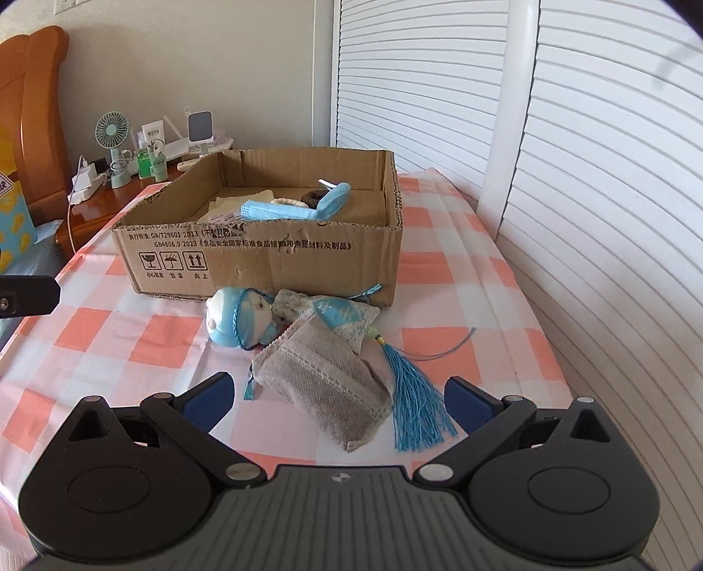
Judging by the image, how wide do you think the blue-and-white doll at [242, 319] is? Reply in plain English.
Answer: roughly 0.054 m
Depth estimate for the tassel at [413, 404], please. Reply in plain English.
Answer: Looks like 0.200 m.
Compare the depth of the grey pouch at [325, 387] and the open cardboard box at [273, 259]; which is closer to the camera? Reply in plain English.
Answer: the grey pouch
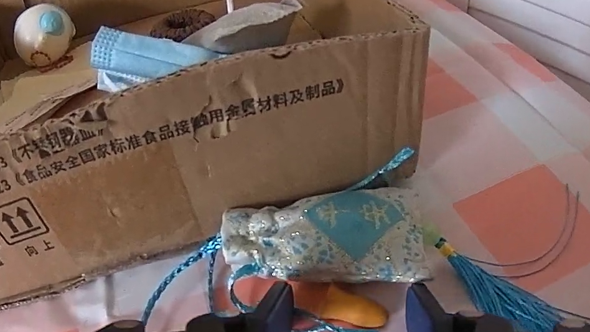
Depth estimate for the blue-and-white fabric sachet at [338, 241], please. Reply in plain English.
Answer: Looks like 0.160 m.
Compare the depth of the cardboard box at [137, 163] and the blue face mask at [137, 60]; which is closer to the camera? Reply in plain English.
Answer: the cardboard box
